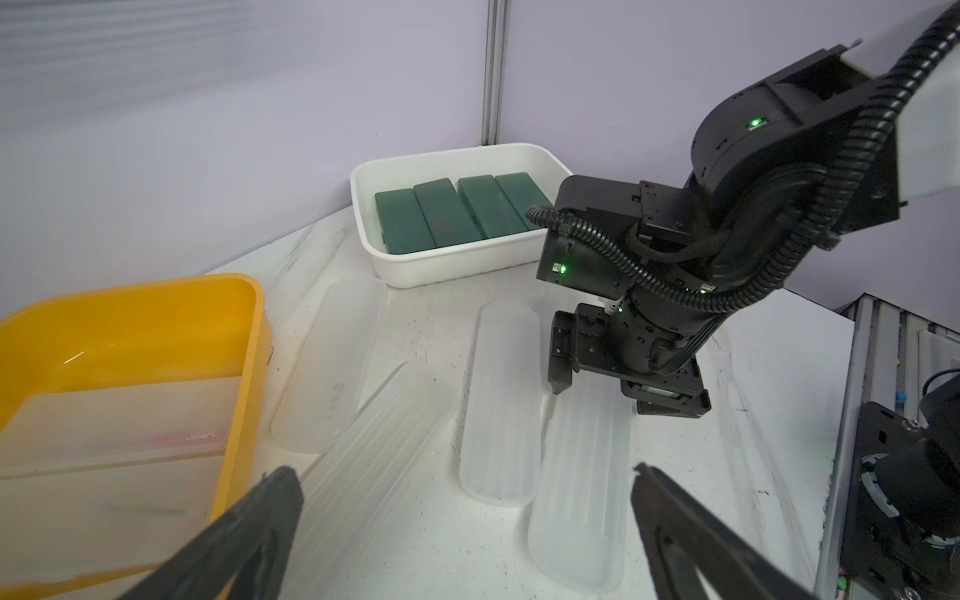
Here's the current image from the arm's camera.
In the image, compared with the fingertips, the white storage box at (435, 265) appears higher.
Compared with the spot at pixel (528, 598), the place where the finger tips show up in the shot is higher.
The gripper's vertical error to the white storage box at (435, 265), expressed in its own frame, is 0.078 m down.
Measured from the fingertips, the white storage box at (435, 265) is 0.360 m away.
